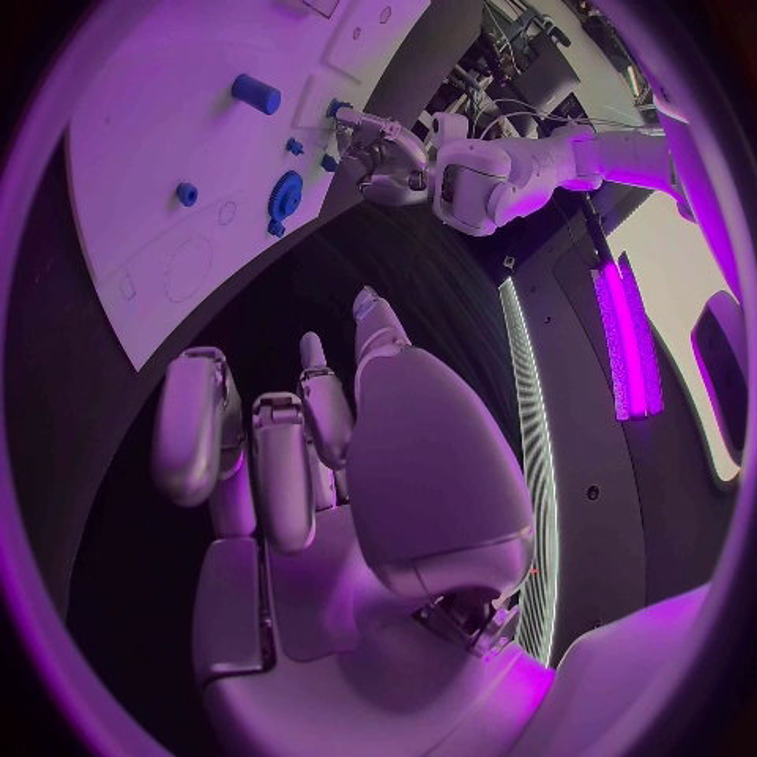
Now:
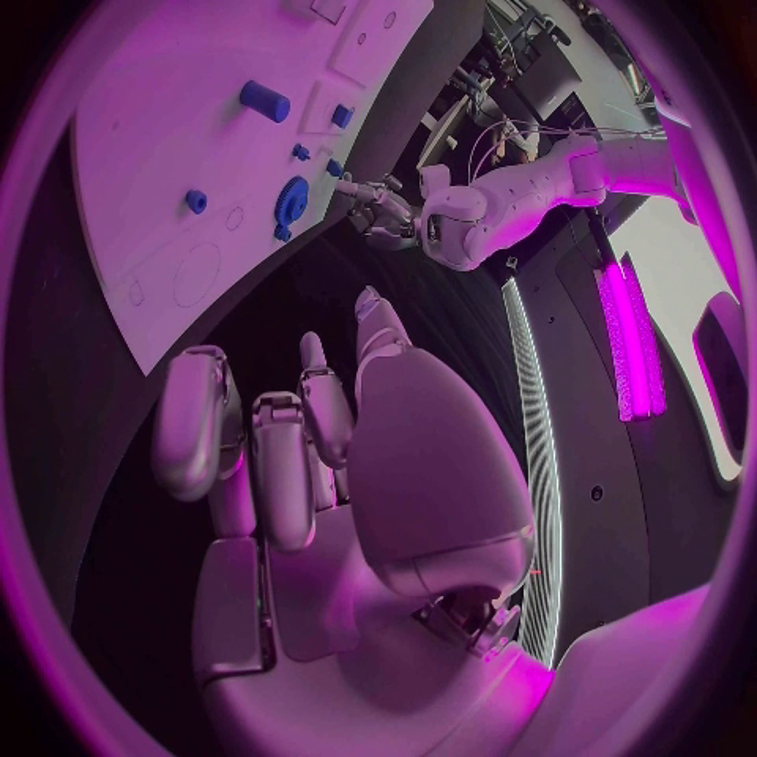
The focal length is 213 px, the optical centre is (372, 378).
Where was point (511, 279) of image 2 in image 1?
[508, 279]
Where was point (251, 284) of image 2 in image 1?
[245, 280]
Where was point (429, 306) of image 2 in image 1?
[426, 305]
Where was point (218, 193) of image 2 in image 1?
[209, 186]
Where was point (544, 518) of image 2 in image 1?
[542, 518]
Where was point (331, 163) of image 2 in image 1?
[327, 158]
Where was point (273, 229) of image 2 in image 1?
[267, 224]
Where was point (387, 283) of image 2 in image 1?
[384, 282]
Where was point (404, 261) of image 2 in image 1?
[401, 259]
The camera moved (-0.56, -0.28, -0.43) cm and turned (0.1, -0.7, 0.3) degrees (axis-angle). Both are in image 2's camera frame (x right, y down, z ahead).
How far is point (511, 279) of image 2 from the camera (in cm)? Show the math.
Match in image 1: (508, 279)
Lens distortion: too large to triangulate
Estimated depth ≈ 244.3 cm
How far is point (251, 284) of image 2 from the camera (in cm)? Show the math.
Match in image 1: (245, 280)
Lens distortion: too large to triangulate
Estimated depth ≈ 30.4 cm
